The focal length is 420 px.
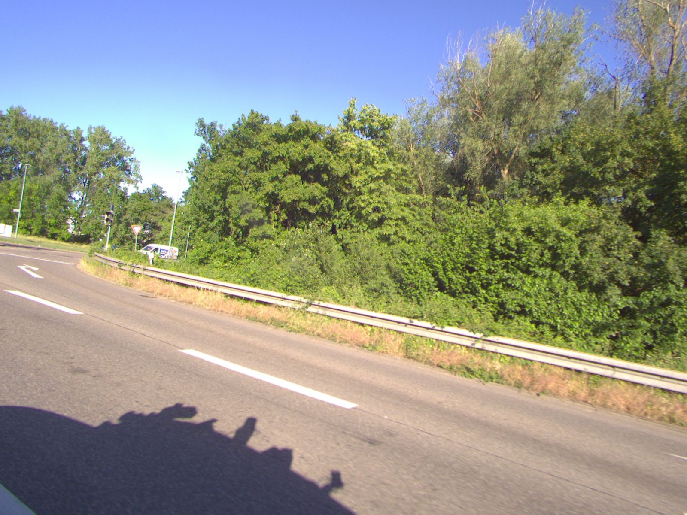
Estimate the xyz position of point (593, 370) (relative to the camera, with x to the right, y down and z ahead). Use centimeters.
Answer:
(425, 184, 712)

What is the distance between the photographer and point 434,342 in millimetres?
8705

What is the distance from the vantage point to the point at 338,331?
9.55 meters

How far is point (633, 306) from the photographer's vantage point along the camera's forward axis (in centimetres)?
1030

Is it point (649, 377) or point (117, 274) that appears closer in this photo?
point (649, 377)

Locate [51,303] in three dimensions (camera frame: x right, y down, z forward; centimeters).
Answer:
(-609, 93, 887)

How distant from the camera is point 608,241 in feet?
35.9

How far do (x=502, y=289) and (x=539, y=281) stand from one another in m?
1.01

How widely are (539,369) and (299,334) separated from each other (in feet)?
17.0

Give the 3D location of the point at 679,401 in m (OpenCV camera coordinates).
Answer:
(5.17, 2.13, 6.42)

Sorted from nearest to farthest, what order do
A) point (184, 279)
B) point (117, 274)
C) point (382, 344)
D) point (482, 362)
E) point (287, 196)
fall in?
point (482, 362), point (382, 344), point (184, 279), point (117, 274), point (287, 196)

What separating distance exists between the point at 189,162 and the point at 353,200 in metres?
14.8

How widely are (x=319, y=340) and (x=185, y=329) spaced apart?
2.87 metres

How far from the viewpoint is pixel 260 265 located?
20.9m

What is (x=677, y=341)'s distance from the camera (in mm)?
9222

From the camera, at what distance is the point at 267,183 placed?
23966 millimetres

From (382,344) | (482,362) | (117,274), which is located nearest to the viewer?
(482,362)

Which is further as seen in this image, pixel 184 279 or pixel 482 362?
pixel 184 279

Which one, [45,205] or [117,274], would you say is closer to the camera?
[117,274]

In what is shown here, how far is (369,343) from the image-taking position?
9059 mm

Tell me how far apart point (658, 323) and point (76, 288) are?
51.4 ft

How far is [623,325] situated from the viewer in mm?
10293

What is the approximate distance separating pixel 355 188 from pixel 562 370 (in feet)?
64.4
